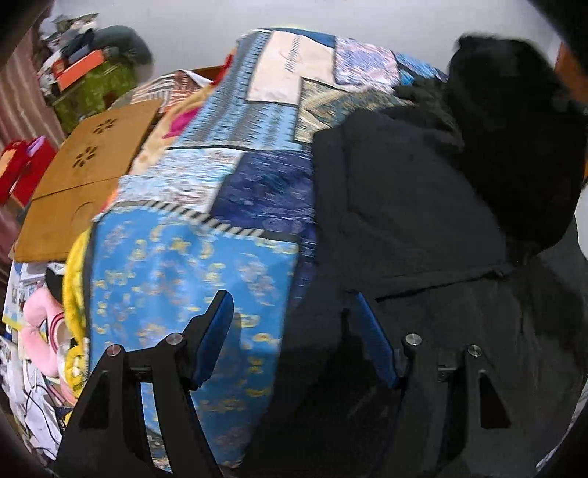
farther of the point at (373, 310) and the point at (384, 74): the point at (384, 74)
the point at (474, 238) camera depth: 164 millimeters
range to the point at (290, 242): 186 millimeters
